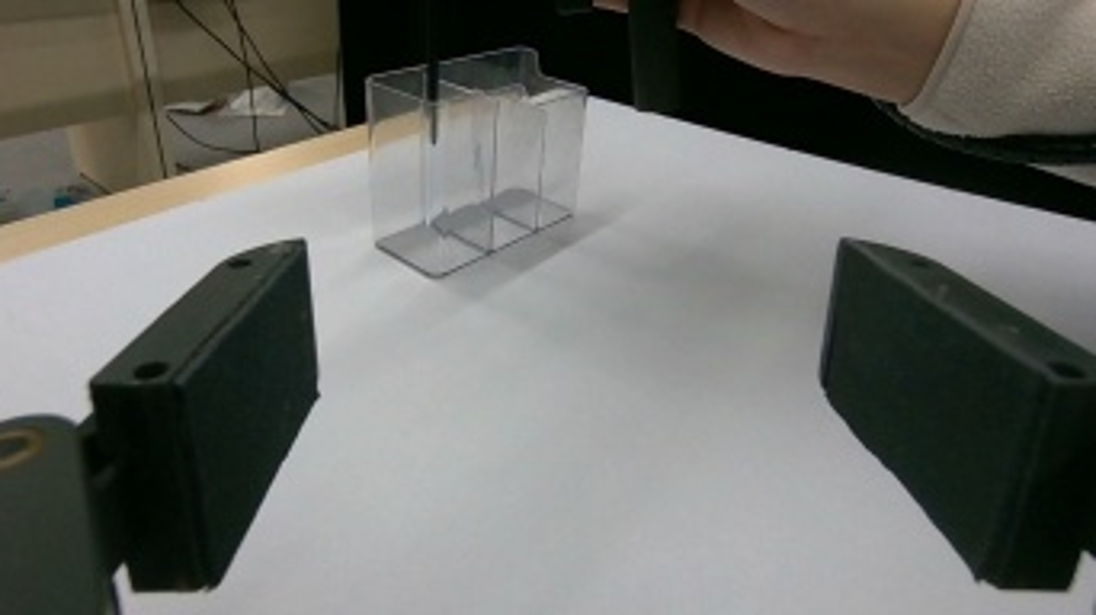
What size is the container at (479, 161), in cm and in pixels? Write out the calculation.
Real span ≈ 12.6 cm
Edges: (479, 56), (479, 257)
Span in the image = 257 - 56 = 201 px
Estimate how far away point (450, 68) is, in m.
0.414
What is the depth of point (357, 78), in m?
1.477
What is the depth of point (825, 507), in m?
0.260
